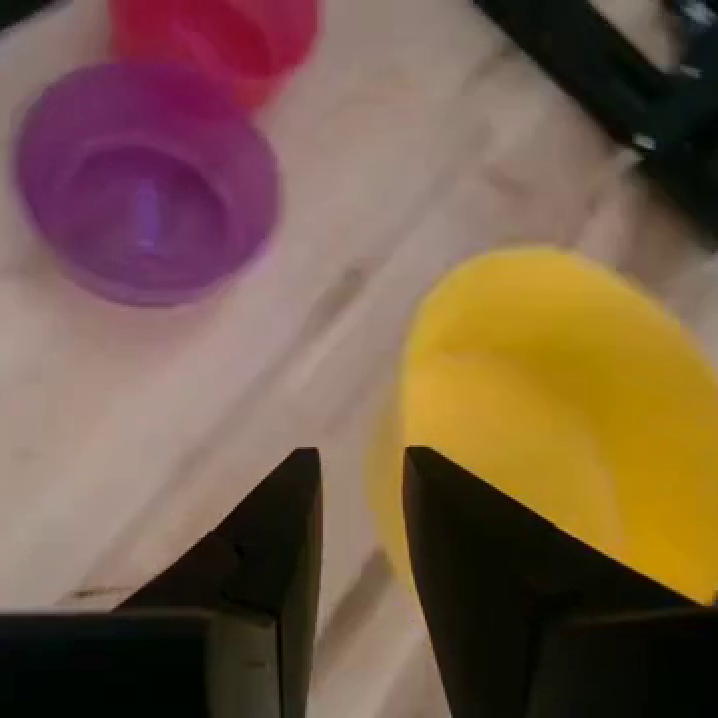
Operator: In the picture, is moving to the yellow bowl at (x=561, y=391) from the centre a move away from or towards the right edge?
Robot: towards
Operator: Relative to the yellow bowl at (x=561, y=391), is steering to the left a move away from or toward it?
Robot: away from
